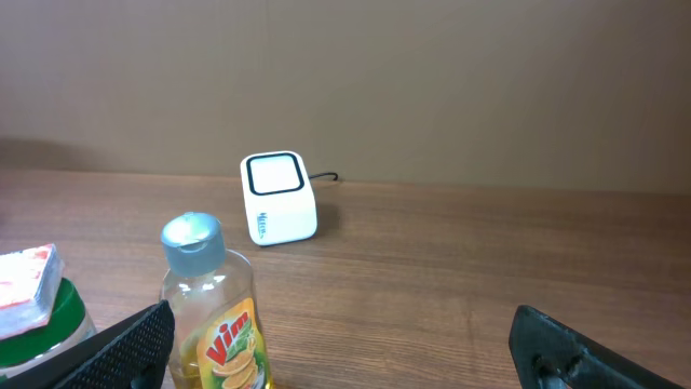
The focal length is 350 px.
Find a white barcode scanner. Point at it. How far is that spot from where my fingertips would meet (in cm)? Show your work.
Where the fingertips would meet: pixel (341, 322), depth ≈ 9.5 cm
White barcode scanner: pixel (276, 188), depth ≈ 46.4 cm
Forward = object depth - fingertip depth = 46.4 - 9.5 = 36.9 cm
Right of the fingertips ≈ -8.6 cm
Down from the fingertips ≈ -4.2 cm
Straight-line distance = √(forward² + right² + down²) = √(36.9² + (-8.6)² + (-4.2)²) = 38.1 cm
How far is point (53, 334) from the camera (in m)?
0.242
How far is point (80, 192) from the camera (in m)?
0.624
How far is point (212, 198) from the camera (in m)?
0.594
